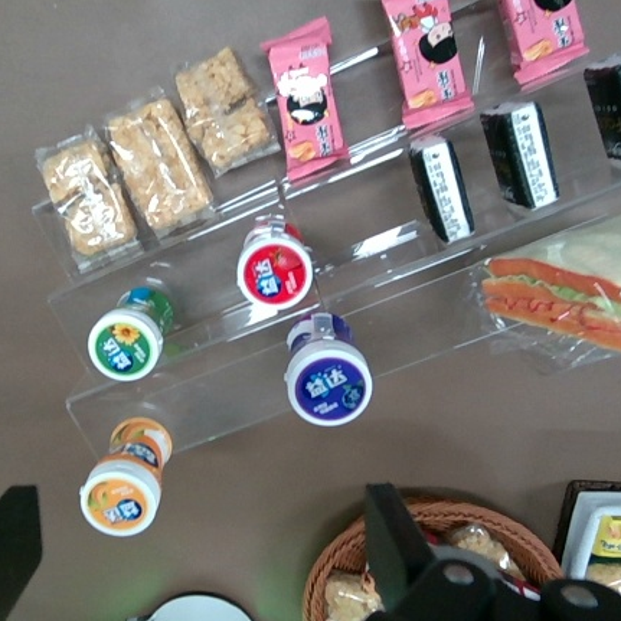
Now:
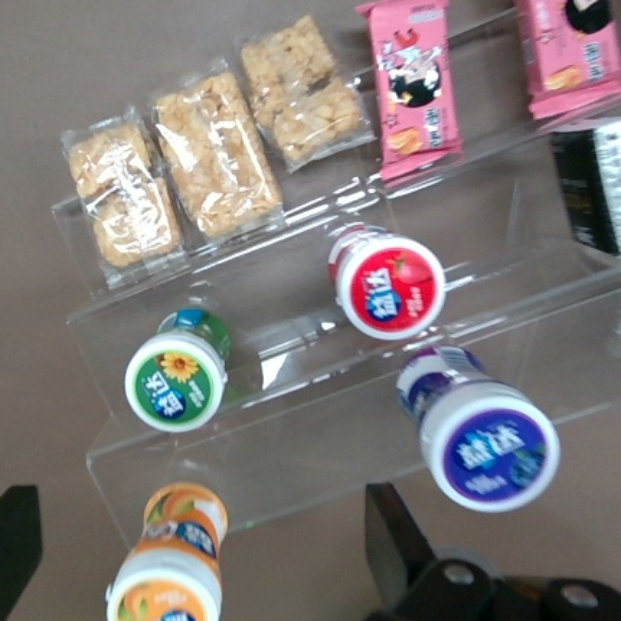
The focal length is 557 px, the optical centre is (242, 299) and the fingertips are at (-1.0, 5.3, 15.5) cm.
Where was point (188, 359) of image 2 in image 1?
[131, 328]
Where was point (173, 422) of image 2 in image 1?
[124, 374]
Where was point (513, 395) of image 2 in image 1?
[342, 348]
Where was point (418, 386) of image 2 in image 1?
[295, 343]
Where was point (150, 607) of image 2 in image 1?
[109, 497]
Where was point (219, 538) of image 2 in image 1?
[164, 454]
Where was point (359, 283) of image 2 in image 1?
[250, 270]
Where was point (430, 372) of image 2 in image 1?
[303, 332]
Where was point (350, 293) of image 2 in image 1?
[244, 277]
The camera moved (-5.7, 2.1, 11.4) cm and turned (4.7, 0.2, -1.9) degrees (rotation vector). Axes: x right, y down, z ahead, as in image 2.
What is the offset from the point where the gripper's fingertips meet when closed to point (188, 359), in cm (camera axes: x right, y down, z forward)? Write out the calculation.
In image 1: (131, 328)
Lens distortion: small
With the camera's turn undone = (131, 328) rotated by (-4.7, -0.2, 1.9) degrees = (126, 370)
Disparity in x = 126 - 188 = -62 px
Pixels from centre = 126 - 242 = -116 px
Depth = (focal length · move right - pixels from centre · move ahead) / disparity = (557 · (-5.7) - (-116) · 11.4) / (-62) = (-3174.9 - (-1322.4)) / (-62) = -1852.5 / (-62) = 29.9 cm
Right of the camera = (x - centre x) · depth / focal length = (188 - 242) · 29.9 / 557 = -2.9 cm
Down from the camera = (y - centre y) · depth / focal length = (359 - 299) · 29.9 / 557 = 3.2 cm
From the fingertips = (right, down, depth) - fingertips = (-2.9, 3.2, 29.9) - (-1.0, 5.3, 15.5) = (-1.9, -2.1, 14.4) cm
Between the fingers? no
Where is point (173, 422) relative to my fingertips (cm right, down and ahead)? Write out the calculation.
In image 1: (124, 374)
Lens distortion: small
With the camera's turn undone = (124, 374) rotated by (-4.7, -0.2, 1.9) degrees = (117, 417)
Disparity in x = 117 - 173 = -56 px
Pixels from centre = 117 - 242 = -125 px
Depth = (focal length · move right - pixels from centre · move ahead) / disparity = (557 · (-5.7) - (-125) · 11.4) / (-56) = (-3174.9 - (-1425)) / (-56) = -1749.9 / (-56) = 31.2 cm
Right of the camera = (x - centre x) · depth / focal length = (173 - 242) · 31.2 / 557 = -3.9 cm
Down from the camera = (y - centre y) · depth / focal length = (422 - 299) · 31.2 / 557 = 6.9 cm
From the fingertips = (right, down, depth) - fingertips = (-3.9, 6.9, 31.2) - (-1.0, 5.3, 15.5) = (-2.9, 1.6, 15.7) cm
Between the fingers? no
